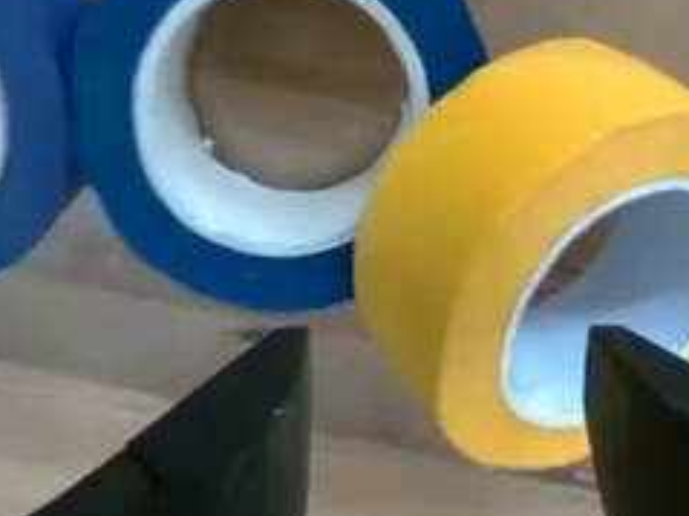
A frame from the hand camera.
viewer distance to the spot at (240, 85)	16.3 centimeters.
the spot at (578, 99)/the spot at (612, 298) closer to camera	The spot at (578, 99).
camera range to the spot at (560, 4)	15.7 centimeters.
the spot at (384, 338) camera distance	14.0 centimeters.
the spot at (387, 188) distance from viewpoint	13.4 centimeters.
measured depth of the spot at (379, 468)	19.9 centimeters.
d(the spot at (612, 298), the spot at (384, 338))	4.0 centimeters.
